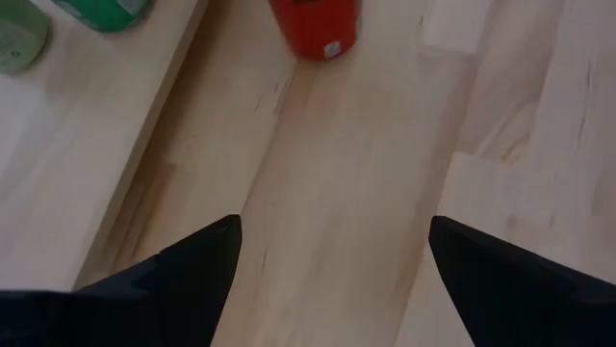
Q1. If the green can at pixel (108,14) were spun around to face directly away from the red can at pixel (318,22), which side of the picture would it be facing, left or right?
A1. Left

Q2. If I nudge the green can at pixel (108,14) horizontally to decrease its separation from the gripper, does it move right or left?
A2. Right

